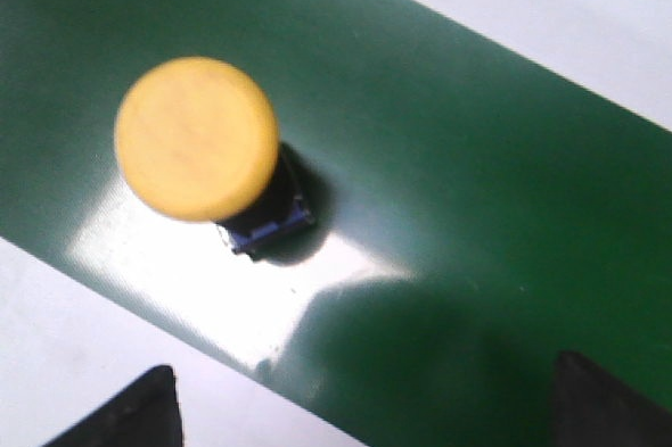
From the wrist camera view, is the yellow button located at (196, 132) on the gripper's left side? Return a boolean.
True
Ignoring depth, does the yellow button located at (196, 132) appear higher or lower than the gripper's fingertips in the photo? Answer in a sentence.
The yellow button located at (196, 132) is higher in the photo.
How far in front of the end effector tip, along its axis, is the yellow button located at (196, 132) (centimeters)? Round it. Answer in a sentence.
The axial distance from the jaws to the yellow button located at (196, 132) is 2 centimeters.
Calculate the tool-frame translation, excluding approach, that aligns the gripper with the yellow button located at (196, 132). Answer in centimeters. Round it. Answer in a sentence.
The in-plane displacement from the gripper axis to the yellow button located at (196, 132) amounts to 4 centimeters to the left and 5 centimeters up.
